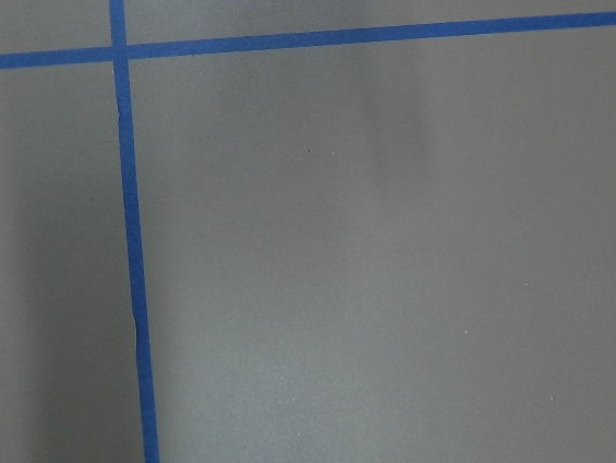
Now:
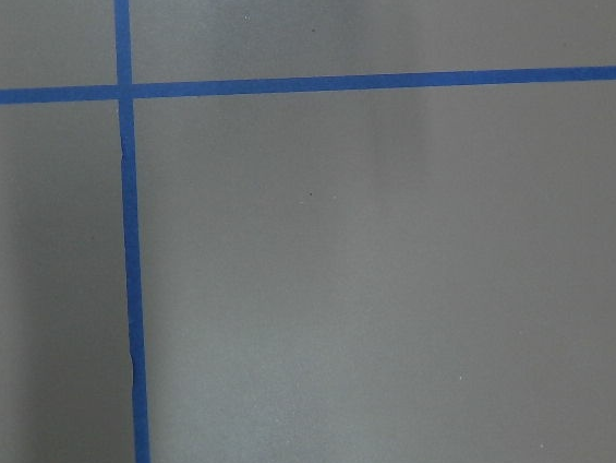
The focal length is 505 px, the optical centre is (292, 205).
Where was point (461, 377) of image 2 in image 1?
[466, 330]
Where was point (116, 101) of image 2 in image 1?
[111, 62]
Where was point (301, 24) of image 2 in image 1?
out of view
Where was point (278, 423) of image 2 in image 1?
[283, 380]
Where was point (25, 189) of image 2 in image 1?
[24, 153]
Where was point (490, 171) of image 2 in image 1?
[490, 122]
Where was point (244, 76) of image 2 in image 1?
[239, 34]
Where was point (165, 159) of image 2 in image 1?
[162, 120]
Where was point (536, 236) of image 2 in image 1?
[539, 186]
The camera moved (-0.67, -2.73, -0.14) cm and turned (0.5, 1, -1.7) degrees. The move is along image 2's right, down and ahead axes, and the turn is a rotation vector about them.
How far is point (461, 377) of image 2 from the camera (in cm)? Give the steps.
In image 1: (466, 330)
Lens distortion: small
Corrected for the turn = (466, 330) rotated by (-0.5, -1, 1.7) degrees = (453, 339)
Parallax in y = 339 - 377 = -38 px
Pixels from centre = 339 - 205 = 134 px
Depth = (focal length * move down - pixels from centre * move ahead) / parallax = (505 * (-2.73) - 134 * (-0.14)) / (-38) = (-1378.65 - (-18.76)) / (-38) = -1359.89 / (-38) = 35.8 cm
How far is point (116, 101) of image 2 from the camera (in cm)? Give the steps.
In image 1: (111, 62)
Lens distortion: small
Corrected for the turn = (111, 62) rotated by (-0.5, -1, 1.7) degrees = (106, 60)
Parallax in y = 60 - 101 = -41 px
Pixels from centre = 60 - 205 = -145 px
Depth = (focal length * move down - pixels from centre * move ahead) / parallax = (505 * (-2.73) - (-145) * (-0.14)) / (-41) = (-1378.65 - 20.3) / (-41) = -1398.95 / (-41) = 34.1 cm
